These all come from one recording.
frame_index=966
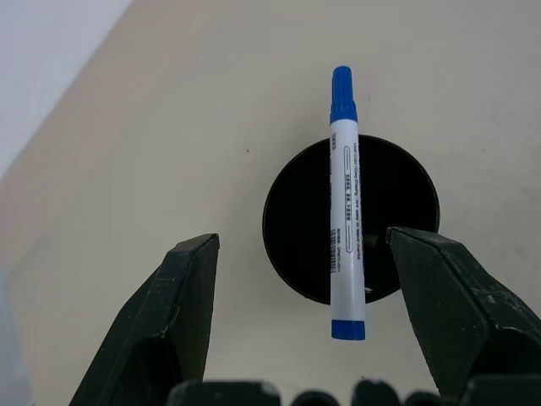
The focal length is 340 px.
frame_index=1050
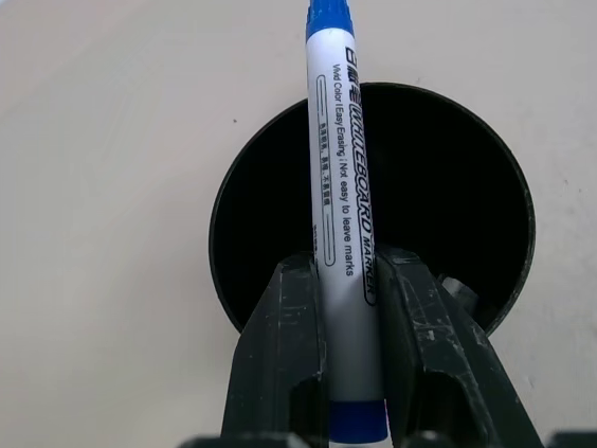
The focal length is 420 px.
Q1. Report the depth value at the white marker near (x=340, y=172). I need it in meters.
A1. 0.097 m.

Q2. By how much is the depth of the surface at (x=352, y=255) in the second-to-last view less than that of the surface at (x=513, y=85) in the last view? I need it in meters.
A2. 0.105 m.

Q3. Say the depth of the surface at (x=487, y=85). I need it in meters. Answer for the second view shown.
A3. 0.234 m.

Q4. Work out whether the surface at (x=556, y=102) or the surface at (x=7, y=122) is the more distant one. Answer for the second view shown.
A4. The surface at (x=7, y=122).

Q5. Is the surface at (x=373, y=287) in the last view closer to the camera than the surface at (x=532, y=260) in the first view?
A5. Yep.

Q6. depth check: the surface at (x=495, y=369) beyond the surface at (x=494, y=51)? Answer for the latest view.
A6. Nope.

